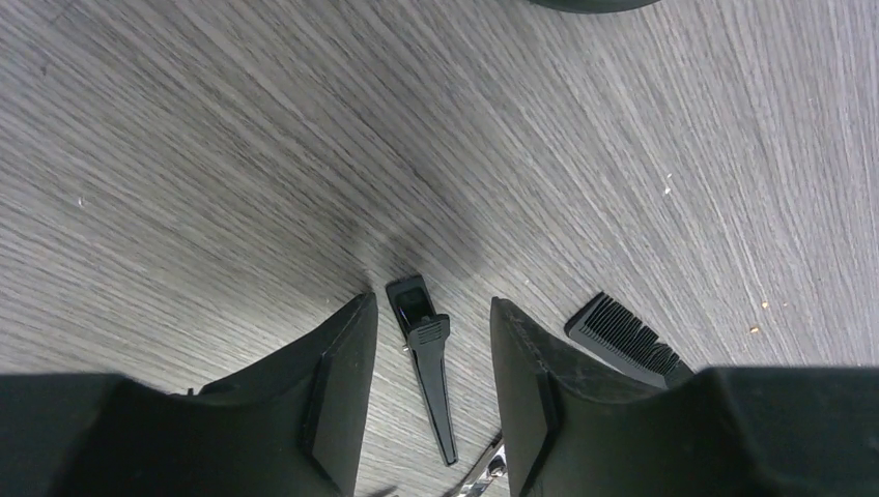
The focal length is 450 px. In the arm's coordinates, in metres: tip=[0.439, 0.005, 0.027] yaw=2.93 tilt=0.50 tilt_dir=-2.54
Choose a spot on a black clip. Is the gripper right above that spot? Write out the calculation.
Black clip: at (422, 323)
Where the gripper would land: (422, 293)
Offset right in the image ≈ -0.001 m
Offset up in the image ≈ -0.010 m
Image right, in the arm's axes = (cos(yaw), sin(yaw)) = (cos(2.93), sin(2.93)) = (-0.978, 0.210)
Image up, in the arm's axes = (-sin(yaw), cos(yaw)) = (-0.210, -0.978)
Move = offset right × image right + offset up × image up = -0.001 × (-0.978, 0.210) + (-0.010) × (-0.210, -0.978) = (0.003, 0.010) m
Target = tip + move = (0.439, 0.005) + (0.003, 0.010) = (0.442, 0.015) m
Length of the move = √(0.003² + 0.010²) = 0.010 m
Lined up (within 0.02 m)? 0.010 < 0.02, so yes
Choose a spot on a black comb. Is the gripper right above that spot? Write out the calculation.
Black comb: at (605, 328)
Where the gripper would land: (422, 293)
Offset right in the image ≈ 0.085 m
Offset up in the image ≈ -0.040 m
Image right, in the arm's axes = (cos(yaw), sin(yaw)) = (cos(2.93), sin(2.93)) = (-0.978, 0.210)
Image up, in the arm's axes = (-sin(yaw), cos(yaw)) = (-0.210, -0.978)
Move = offset right × image right + offset up × image up = 0.085 × (-0.978, 0.210) + (-0.040) × (-0.210, -0.978) = (-0.075, 0.057) m
Target = tip + move = (0.439, 0.005) + (-0.075, 0.057) = (0.364, 0.062) m
Length of the move = √((-0.075)² + 0.057²) = 0.094 m
Lined up (within 0.02 m)? 0.094 ≥ 0.02, so no
